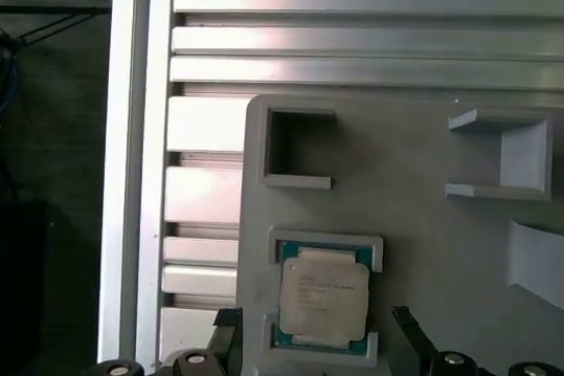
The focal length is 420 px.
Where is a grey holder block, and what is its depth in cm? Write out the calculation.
Location: (524, 135)
Edge pixels: (498, 198), (501, 110)
Size in the image = sqrt((501 - 498)**2 + (198 - 110)**2) = 88 px
Actual size ~ 3.8 cm
Depth = focal length * actual size / size in the image = 420 * 3.8 / 88 = 18.1 cm
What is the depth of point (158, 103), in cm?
23.7
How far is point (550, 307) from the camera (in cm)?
21.1
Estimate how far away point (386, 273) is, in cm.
21.8
